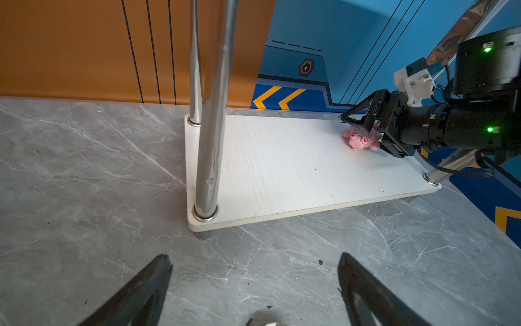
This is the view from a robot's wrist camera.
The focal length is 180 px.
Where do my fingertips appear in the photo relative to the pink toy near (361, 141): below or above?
below
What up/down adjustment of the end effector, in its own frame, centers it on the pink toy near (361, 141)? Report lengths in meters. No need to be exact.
0.05 down
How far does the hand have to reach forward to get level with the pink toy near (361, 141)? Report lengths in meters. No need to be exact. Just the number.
0.28
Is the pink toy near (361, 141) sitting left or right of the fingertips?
right
